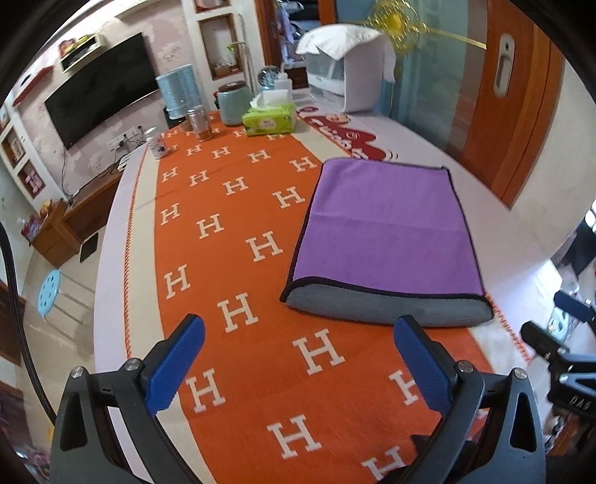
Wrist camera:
how much farther the teal jar at pixel (234, 102) is than the white appliance at pixel (346, 71): 3 inches
distance from camera to the purple towel at pixel (387, 227): 13 inches
depth reading for the green tissue box at pixel (269, 118): 20 inches
the orange H-patterned tablecloth at pixel (238, 268) range from camera: 13 inches
camera range to the blue cylinder at pixel (176, 95): 22 inches
depth reading for point (463, 398): 2 inches
distance between the green tissue box at pixel (269, 118) and the teal jar at pixel (234, 102): 6 inches
